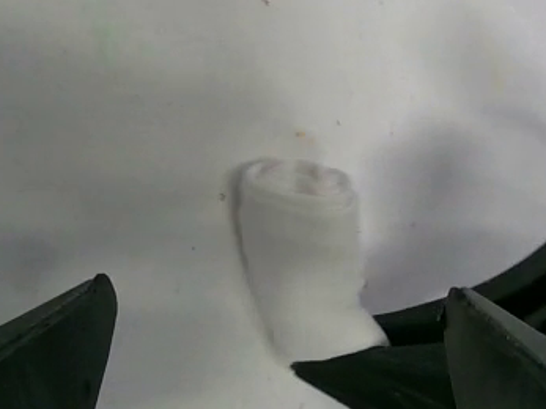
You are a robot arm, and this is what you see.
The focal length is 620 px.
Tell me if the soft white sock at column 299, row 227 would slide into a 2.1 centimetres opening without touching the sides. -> No.
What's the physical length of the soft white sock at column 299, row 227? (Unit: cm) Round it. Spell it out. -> Eight centimetres.
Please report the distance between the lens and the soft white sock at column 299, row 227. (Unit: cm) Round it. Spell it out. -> Twenty-five centimetres.
